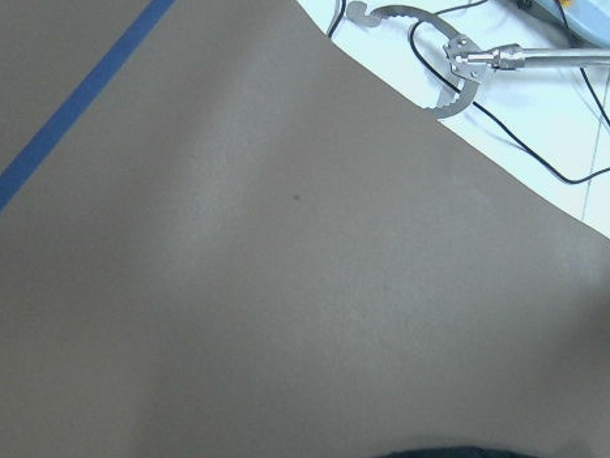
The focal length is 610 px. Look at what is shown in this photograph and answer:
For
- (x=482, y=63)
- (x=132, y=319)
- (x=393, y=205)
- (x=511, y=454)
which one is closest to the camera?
(x=132, y=319)

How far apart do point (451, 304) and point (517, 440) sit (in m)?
0.085

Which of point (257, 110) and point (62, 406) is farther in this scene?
point (257, 110)

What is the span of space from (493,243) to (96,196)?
0.801 feet

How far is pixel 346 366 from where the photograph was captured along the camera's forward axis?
1.025 feet

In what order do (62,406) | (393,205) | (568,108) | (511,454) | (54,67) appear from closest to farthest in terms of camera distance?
(62,406), (54,67), (511,454), (393,205), (568,108)

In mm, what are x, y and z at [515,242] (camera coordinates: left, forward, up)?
(-138, 401, -9)

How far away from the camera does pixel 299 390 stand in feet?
0.969

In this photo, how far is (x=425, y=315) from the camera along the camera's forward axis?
347mm

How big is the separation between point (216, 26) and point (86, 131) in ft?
0.353

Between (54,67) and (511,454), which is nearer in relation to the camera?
(54,67)

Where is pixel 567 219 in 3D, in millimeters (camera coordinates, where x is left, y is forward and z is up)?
(-185, 431, 6)

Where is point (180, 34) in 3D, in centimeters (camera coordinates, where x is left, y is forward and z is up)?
(7.0, 34.7, 10.9)

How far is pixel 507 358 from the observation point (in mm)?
361

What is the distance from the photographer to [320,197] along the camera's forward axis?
1.136 feet

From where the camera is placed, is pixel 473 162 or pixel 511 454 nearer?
pixel 511 454

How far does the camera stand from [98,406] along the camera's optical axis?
253 millimetres

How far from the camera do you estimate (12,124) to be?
0.285 meters

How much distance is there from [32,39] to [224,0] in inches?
4.58

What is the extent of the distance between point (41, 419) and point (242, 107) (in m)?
0.193

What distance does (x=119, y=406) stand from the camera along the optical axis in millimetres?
257

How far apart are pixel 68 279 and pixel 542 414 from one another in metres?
0.275

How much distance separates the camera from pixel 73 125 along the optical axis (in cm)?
29.8
